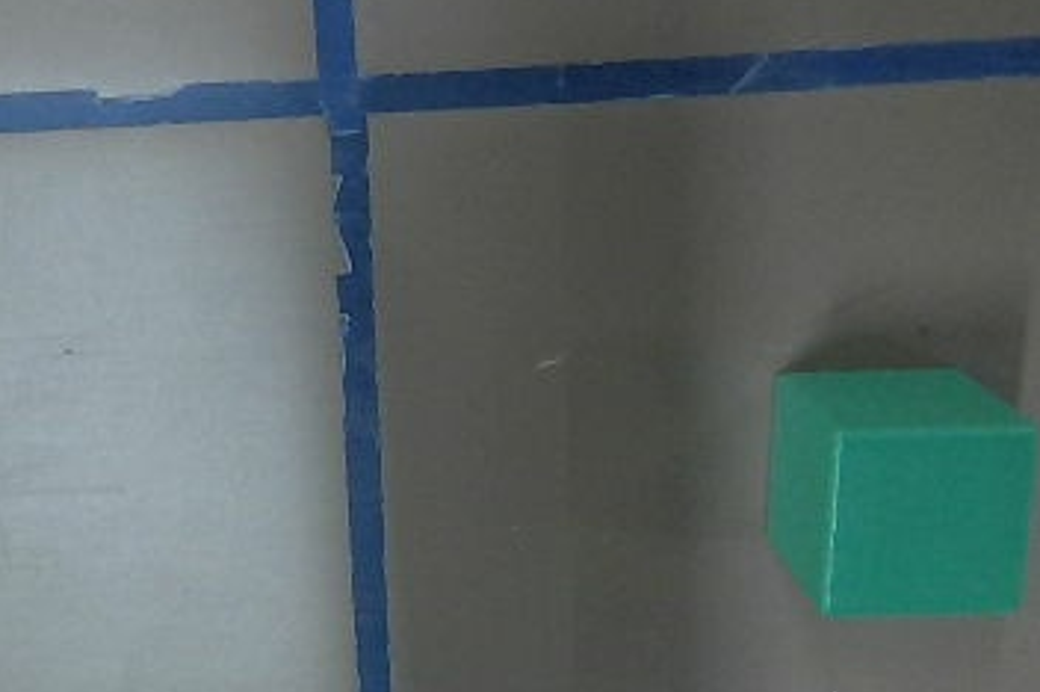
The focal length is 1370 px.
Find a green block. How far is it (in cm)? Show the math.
Position in the image: (899, 516)
Opposite edges: (772, 493), (1032, 493)
Size in pixels = 1032 − 772 = 260 px
Physical size ≈ 6.3 cm
Distance = focal length × physical size / size in pixels = 1370 × 6.3 / 260 = 33.2 cm
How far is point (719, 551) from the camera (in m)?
0.388
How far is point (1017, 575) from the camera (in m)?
0.334
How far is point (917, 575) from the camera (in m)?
0.334
